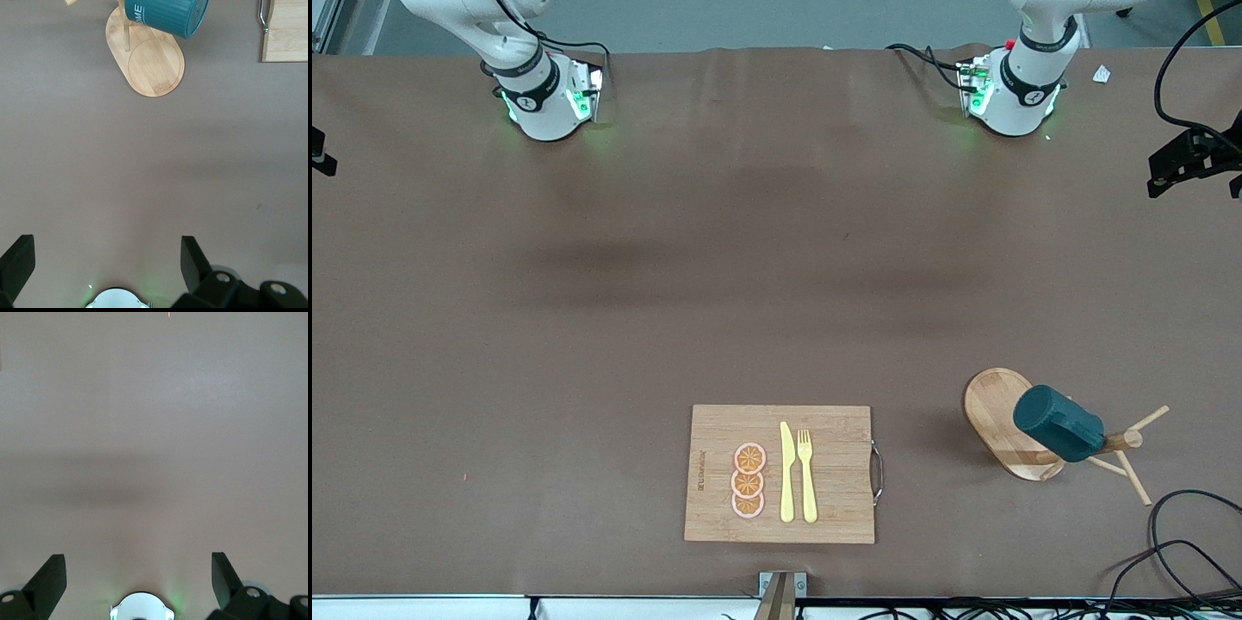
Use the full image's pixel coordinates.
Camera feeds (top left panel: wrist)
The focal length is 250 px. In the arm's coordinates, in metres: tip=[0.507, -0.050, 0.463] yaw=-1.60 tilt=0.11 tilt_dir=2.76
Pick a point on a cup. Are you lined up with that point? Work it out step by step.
Cup: at (166, 17)
Going straight down, the gripper lands at: (125, 146)
Offset right in the image ≈ 0.067 m
Offset up in the image ≈ 0.214 m
Image right, in the arm's axes = (cos(yaw), sin(yaw)) = (cos(-1.60), sin(-1.60)) = (-0.029, -1.000)
Image up, in the arm's axes = (-sin(yaw), cos(yaw)) = (1.000, -0.029)
Move = offset right × image right + offset up × image up = 0.067 × (-0.029, -1.000) + 0.214 × (1.000, -0.029) = (0.212, -0.073) m
Target = tip + move = (0.507, -0.050) + (0.212, -0.073) = (0.719, -0.123) m
Distance to move = √(0.212² + (-0.073)²) = 0.224 m
Lined up (within 0.02 m)? 0.224 ≥ 0.02, so no
